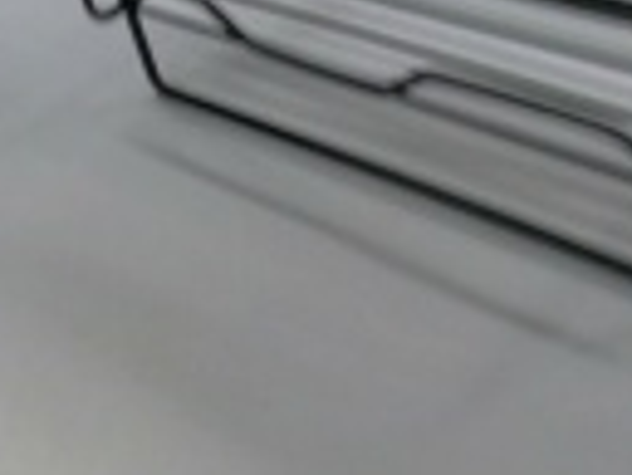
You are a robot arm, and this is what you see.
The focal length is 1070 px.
What depth would a depth sensor at the camera report for point (x=198, y=286)?
=> approx. 28.9 cm
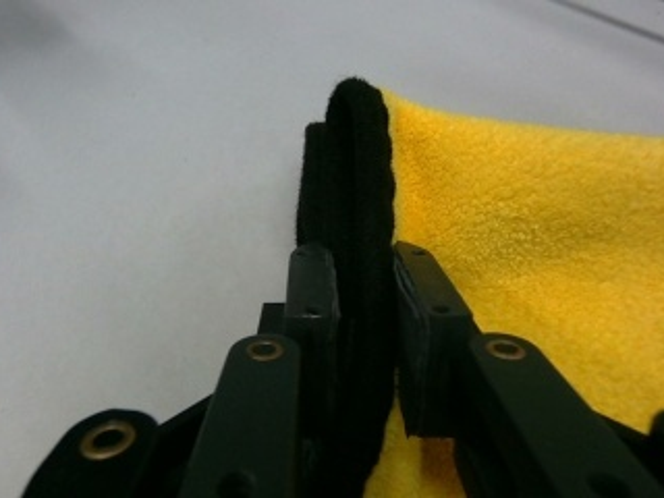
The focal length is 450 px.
What depth would a depth sensor at the camera report for the yellow cloth located at (x=561, y=229)?
=> approx. 9.4 cm
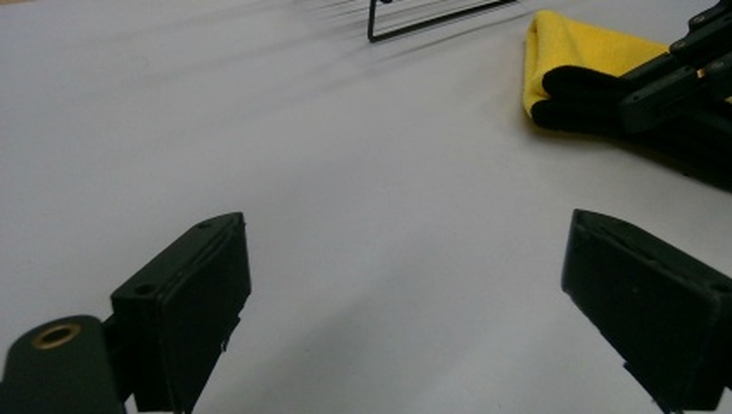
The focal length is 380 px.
What depth would a depth sensor at the camera report for point (x=306, y=247)?
=> approx. 17.1 cm
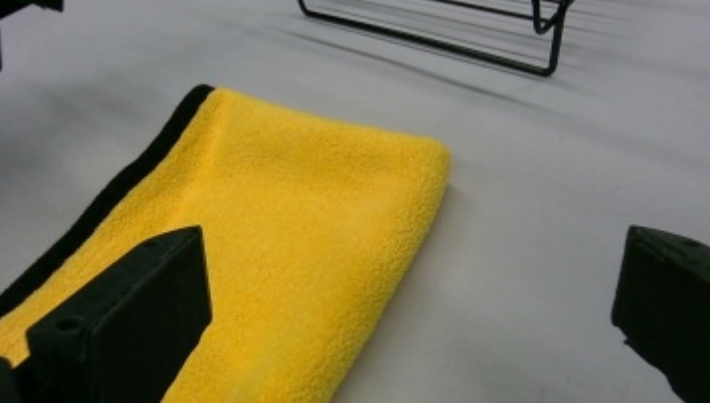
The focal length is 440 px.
What depth would a depth sensor at the camera report for the towel located at (x=287, y=273)?
=> approx. 17.0 cm
